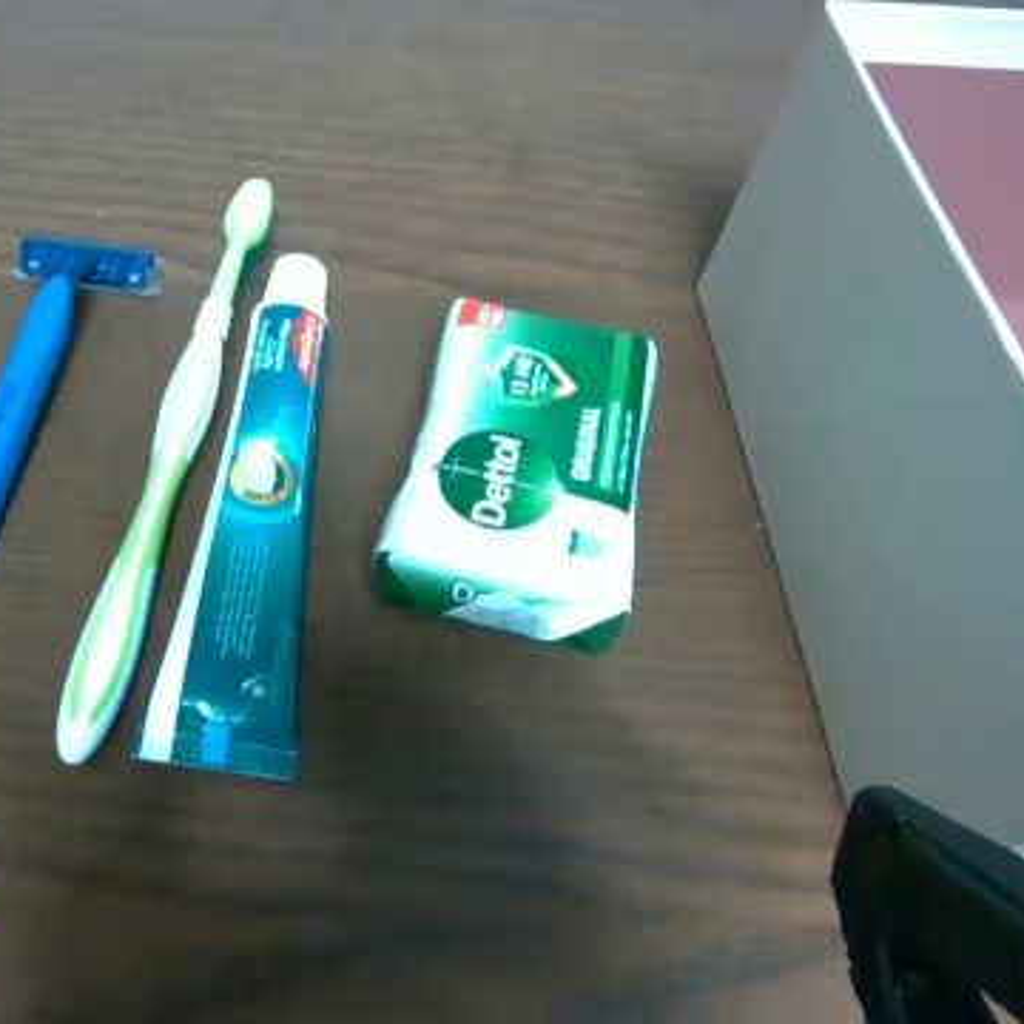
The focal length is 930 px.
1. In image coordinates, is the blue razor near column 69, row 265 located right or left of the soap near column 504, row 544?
left
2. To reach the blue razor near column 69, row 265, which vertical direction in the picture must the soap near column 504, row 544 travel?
up
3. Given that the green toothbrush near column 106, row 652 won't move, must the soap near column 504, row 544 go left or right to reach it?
left
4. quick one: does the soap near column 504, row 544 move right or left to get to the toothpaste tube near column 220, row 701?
left
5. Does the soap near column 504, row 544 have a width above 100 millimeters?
No
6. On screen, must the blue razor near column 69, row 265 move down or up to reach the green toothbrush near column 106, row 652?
down
